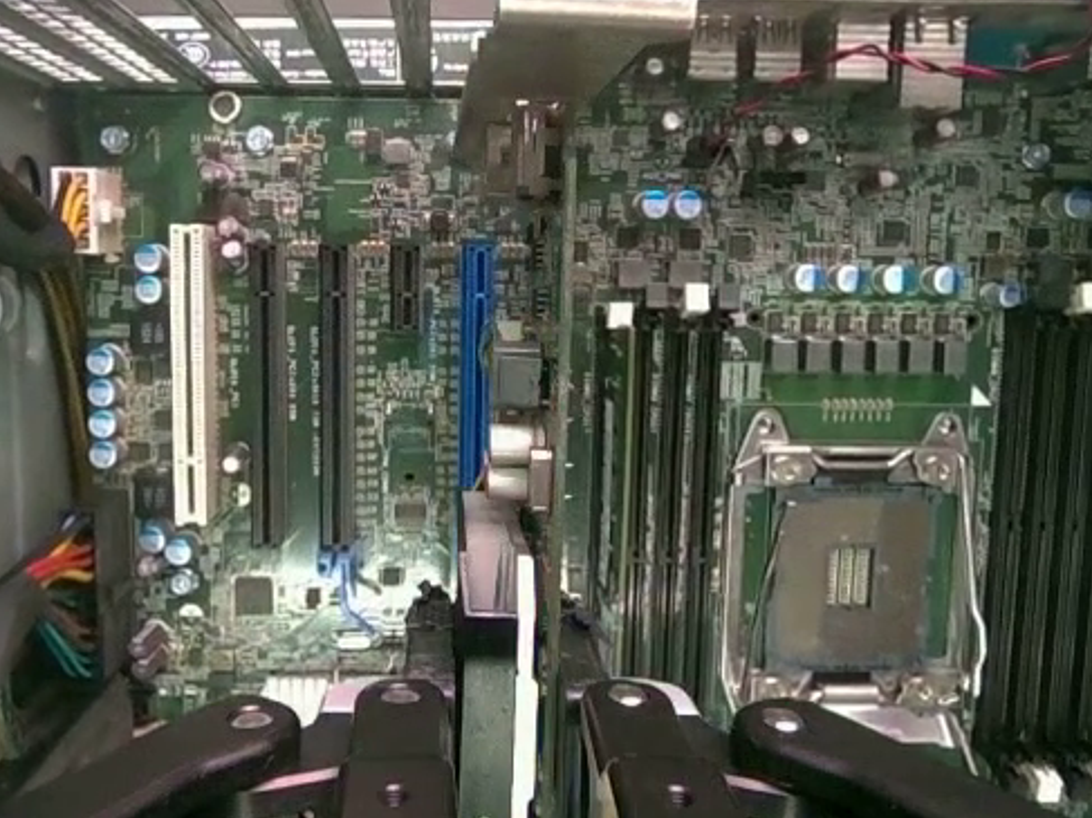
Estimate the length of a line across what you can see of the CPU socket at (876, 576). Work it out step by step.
Actual span ≈ 7.9 cm
Opposite edges: (722, 573), (971, 579)
Apparent span = √((971 - 722)² + (579 - 573)²) = 249 px
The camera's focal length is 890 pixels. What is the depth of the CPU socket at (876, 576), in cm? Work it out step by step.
Distance from the camera = focal length × actual span / apparent span = 890 × 7.9 / 249 = 28.2 cm
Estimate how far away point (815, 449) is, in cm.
26.4
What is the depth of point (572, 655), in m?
0.128
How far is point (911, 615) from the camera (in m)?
0.271
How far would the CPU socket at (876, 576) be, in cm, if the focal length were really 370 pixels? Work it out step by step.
Distance from the camera = focal length × actual span / apparent span = 370 × 7.9 / 249 = 11.7 cm
